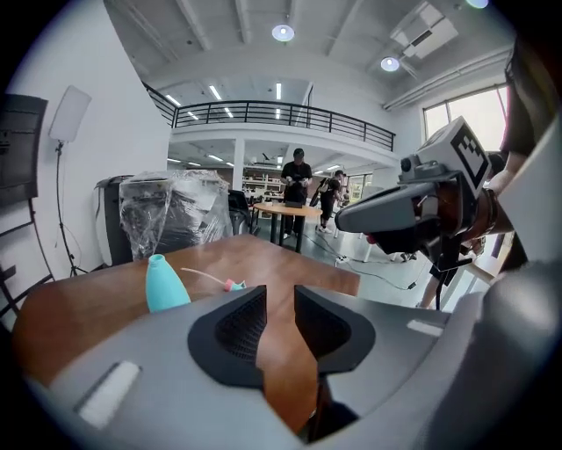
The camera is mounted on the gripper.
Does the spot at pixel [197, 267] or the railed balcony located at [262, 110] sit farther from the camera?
Comparing the spot at pixel [197, 267] with the railed balcony located at [262, 110], the object at greater depth is the railed balcony located at [262, 110].

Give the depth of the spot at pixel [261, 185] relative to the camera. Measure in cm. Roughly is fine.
The spot at pixel [261, 185] lies at roughly 374cm from the camera.

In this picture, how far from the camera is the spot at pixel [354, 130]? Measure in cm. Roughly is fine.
The spot at pixel [354, 130] appears at a camera distance of 326cm.

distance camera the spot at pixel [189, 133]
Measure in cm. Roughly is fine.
Measured from the camera, the spot at pixel [189, 133] is 308cm away.

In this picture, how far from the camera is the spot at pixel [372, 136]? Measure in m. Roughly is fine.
Along the camera's viewing axis, the spot at pixel [372, 136] is 3.25m out.

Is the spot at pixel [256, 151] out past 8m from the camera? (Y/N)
N

